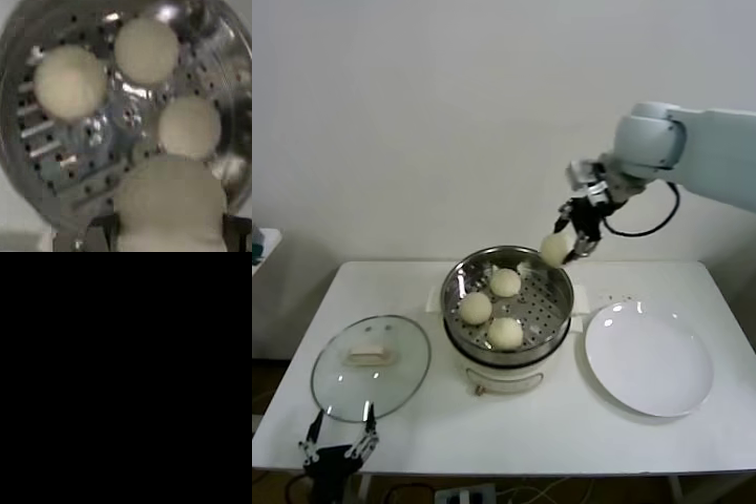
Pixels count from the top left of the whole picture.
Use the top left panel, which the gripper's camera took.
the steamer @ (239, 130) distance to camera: 41.6 cm
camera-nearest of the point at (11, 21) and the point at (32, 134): The point at (11, 21)
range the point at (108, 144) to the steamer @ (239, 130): 15.1 cm
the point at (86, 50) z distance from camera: 42.6 cm
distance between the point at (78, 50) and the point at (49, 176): 13.6 cm
